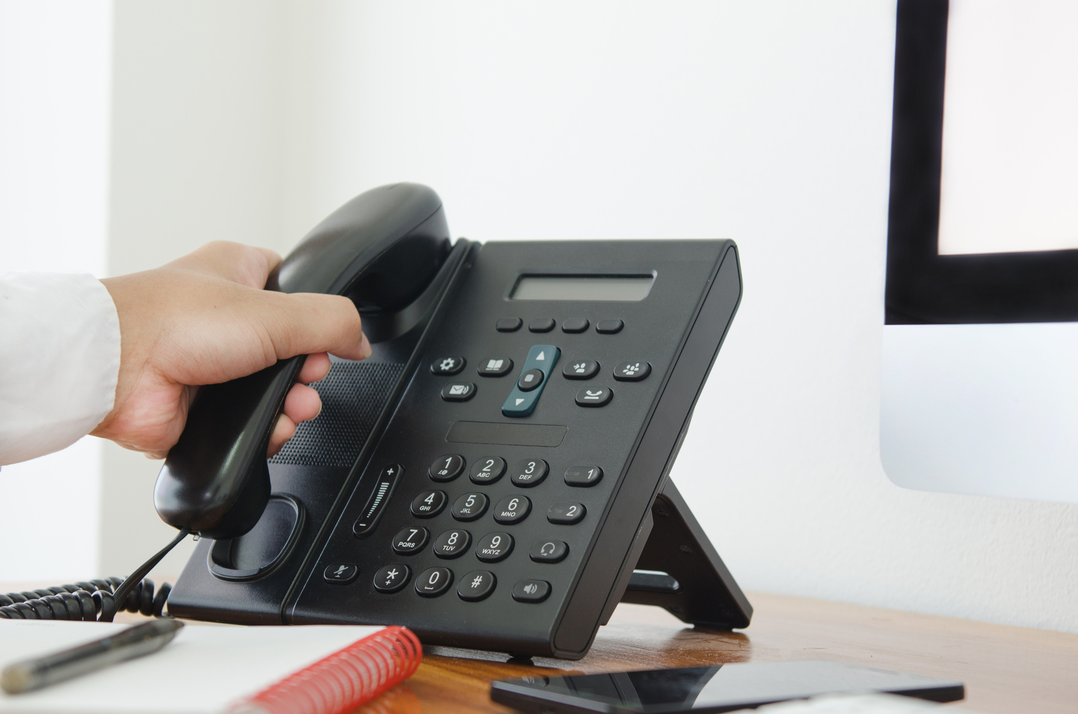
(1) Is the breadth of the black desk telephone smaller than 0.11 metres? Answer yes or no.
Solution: no
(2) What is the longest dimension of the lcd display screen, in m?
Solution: 0.059 metres
